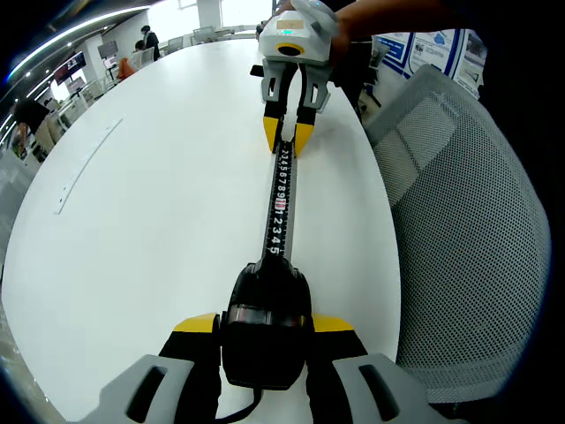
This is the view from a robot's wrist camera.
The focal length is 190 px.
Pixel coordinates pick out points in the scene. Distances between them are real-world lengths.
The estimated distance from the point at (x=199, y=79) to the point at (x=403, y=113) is 56.2 cm.
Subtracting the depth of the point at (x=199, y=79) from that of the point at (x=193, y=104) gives -9.5 cm.
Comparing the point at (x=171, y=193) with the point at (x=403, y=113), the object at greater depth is the point at (x=403, y=113).
